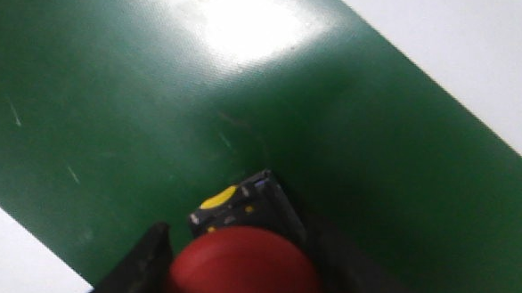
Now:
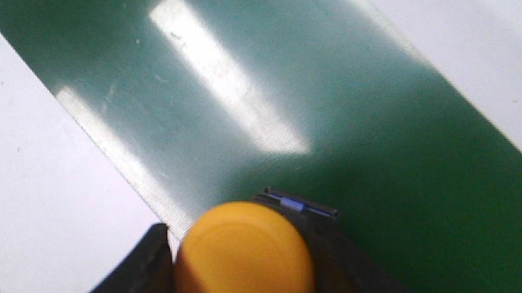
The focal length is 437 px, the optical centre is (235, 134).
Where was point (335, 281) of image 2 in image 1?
on the gripper
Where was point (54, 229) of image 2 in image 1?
[9, 292]
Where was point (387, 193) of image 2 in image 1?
[406, 255]
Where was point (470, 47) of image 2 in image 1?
[481, 30]
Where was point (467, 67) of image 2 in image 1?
[478, 55]
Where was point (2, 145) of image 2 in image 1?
out of view
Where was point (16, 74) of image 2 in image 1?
out of view
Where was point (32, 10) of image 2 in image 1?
out of view
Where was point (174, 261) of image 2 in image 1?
on the gripper
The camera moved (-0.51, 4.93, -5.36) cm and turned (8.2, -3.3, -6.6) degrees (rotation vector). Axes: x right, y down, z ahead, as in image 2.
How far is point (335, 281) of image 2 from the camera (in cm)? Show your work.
In image 1: it moves with the camera, so can't triangulate
Estimated depth ≈ 8.8 cm
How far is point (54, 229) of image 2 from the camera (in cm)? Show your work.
In image 1: (9, 292)
Lens distortion: small
Without the rotation = (9, 292) rotated by (-8.2, 3.3, 6.6) degrees = (7, 334)
Parallax in y = 334 - 229 = 105 px
Pixels from centre = 334 - 134 = 200 px
Depth = (focal length · move down - pixels from centre · move ahead) / parallax = (437 · 4.93 - 200 · (-5.36)) / 105 = (2154.41 - (-1072)) / 105 = 3226.41 / 105 = 30.7 cm
